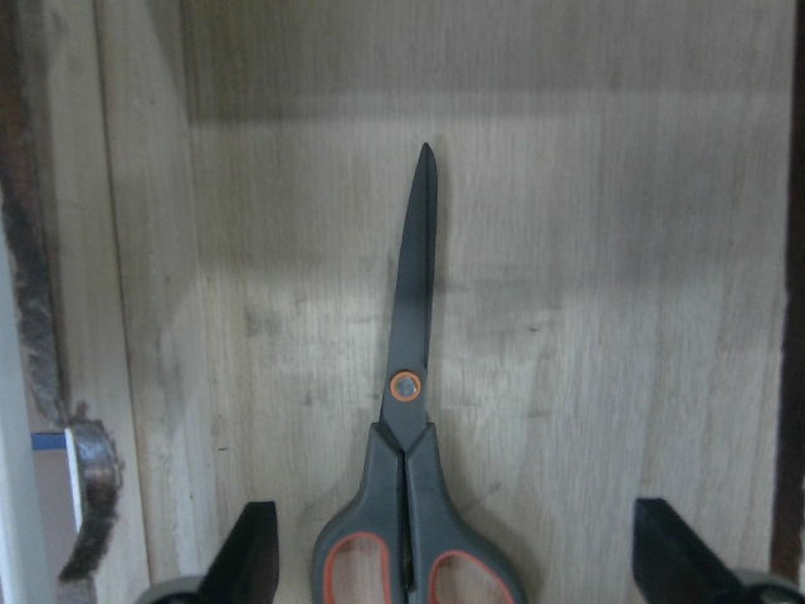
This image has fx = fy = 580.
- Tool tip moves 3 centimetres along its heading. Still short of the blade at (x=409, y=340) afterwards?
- yes
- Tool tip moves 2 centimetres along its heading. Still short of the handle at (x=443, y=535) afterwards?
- yes
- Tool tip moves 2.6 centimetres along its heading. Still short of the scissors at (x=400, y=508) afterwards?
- yes
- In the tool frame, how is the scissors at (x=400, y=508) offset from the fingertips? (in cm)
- left by 1.4 centimetres / down by 2.0 centimetres / forward by 4.5 centimetres
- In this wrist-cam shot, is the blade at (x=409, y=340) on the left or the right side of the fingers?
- left
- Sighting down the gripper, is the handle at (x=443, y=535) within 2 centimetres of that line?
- no
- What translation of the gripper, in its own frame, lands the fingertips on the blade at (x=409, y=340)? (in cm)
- left by 1.1 centimetres / up by 4.0 centimetres / forward by 4.5 centimetres
